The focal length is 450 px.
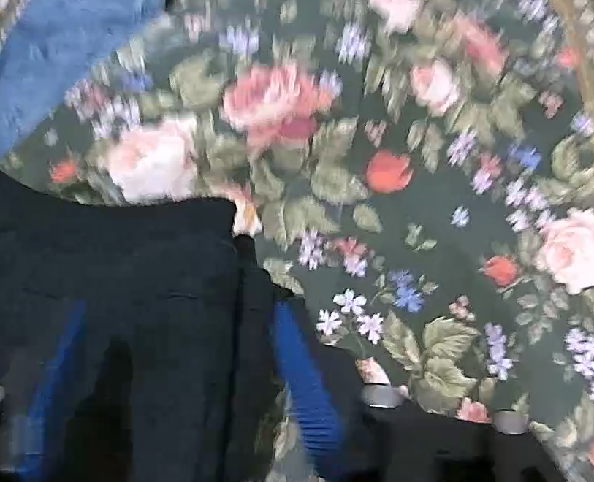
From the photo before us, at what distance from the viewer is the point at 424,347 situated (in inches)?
7.66

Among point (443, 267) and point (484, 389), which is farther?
point (443, 267)

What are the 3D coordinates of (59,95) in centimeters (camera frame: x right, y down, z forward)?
(-23.7, -14.9, 39.6)

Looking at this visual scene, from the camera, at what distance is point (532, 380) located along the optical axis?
20.8 cm

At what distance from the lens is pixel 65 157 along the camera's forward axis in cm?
23.8

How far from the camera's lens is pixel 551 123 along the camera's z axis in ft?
0.908

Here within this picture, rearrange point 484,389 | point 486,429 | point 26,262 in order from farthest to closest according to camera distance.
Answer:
point 484,389 → point 26,262 → point 486,429

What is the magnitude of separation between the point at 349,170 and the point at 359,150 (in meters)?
0.014

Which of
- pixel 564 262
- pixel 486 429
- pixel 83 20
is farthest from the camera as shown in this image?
pixel 83 20

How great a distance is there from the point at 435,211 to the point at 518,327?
0.271ft

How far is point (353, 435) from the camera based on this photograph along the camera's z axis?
75 millimetres

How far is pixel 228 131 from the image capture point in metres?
0.239

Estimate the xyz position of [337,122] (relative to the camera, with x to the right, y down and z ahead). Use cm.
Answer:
(2.5, -6.7, 25.6)

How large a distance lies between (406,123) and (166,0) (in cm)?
34.1

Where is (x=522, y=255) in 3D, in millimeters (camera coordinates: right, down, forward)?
(136, 11, 244)

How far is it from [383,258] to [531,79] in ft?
0.625

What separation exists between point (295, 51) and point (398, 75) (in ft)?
0.222

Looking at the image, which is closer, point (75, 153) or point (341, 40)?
point (75, 153)

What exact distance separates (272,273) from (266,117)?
0.291 feet

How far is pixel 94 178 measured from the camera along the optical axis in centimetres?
22.4

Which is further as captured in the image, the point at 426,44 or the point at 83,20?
the point at 83,20

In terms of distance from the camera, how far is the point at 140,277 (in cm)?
14.7

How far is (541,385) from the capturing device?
206mm
